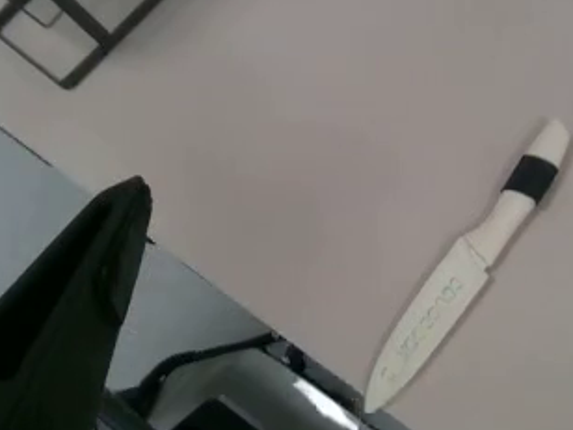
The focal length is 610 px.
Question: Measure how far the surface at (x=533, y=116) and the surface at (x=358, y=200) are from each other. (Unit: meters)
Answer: 0.116 m

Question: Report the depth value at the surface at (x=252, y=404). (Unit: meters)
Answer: 0.950 m

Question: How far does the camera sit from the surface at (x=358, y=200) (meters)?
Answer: 0.369 m

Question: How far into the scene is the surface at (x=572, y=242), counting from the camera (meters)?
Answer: 0.318 m

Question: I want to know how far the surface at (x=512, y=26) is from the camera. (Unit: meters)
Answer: 0.371 m

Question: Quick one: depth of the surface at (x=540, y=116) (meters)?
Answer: 0.346 m

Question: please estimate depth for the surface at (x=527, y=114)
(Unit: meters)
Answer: 0.349 m

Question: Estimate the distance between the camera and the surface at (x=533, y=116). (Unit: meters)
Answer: 0.348 m

